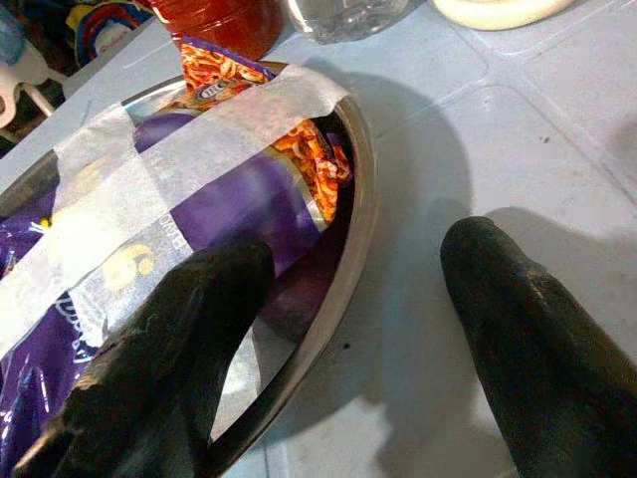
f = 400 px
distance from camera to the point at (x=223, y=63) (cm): 15.2
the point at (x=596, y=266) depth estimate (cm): 9.6
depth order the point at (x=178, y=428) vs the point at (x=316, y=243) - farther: point at (x=316, y=243)
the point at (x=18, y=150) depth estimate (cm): 29.2
